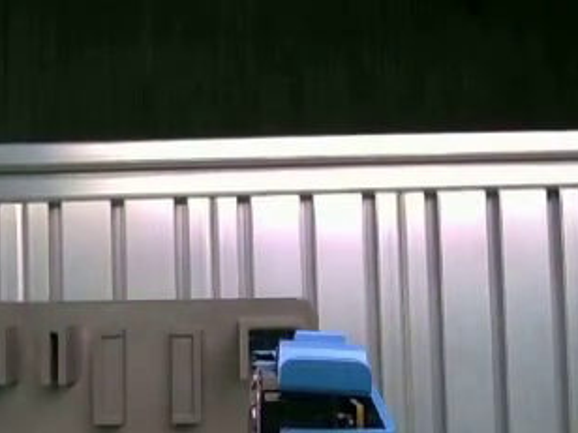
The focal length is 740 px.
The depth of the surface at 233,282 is 46.6 centimeters.
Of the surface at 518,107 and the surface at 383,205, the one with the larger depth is the surface at 518,107.
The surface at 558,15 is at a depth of 136.6 centimeters.
